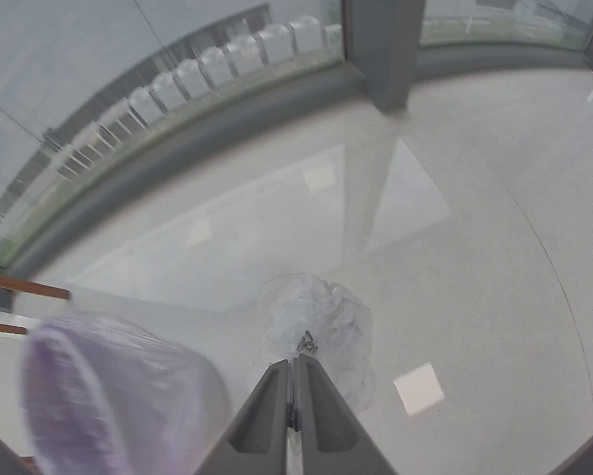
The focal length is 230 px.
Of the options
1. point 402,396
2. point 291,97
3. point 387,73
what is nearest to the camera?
point 402,396

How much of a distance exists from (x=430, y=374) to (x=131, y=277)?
1.928 ft

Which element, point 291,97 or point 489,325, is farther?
point 291,97

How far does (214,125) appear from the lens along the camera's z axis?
17.58 inches

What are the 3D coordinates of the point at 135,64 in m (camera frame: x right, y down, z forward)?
(-0.312, -0.339, 0.326)

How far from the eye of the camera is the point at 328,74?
17.33 inches

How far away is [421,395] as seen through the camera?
0.27m

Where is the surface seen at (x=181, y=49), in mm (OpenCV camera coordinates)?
(-220, -362, 340)

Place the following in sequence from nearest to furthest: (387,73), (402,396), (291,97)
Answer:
(402,396), (387,73), (291,97)

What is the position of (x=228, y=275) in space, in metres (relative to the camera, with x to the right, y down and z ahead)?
(-0.119, 0.065, 0.387)

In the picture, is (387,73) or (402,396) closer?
(402,396)

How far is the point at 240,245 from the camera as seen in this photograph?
0.40 metres

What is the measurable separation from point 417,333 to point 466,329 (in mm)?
83

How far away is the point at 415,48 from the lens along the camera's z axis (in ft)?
0.98

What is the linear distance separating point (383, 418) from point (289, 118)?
0.58 m

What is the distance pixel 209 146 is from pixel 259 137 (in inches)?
4.39

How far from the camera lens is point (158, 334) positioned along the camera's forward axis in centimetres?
37.6

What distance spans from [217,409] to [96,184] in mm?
607

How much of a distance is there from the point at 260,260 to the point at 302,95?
34.4 cm

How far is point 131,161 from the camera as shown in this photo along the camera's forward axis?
47.1cm

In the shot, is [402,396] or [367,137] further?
[367,137]

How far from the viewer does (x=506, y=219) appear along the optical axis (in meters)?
0.33

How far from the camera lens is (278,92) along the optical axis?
445 millimetres
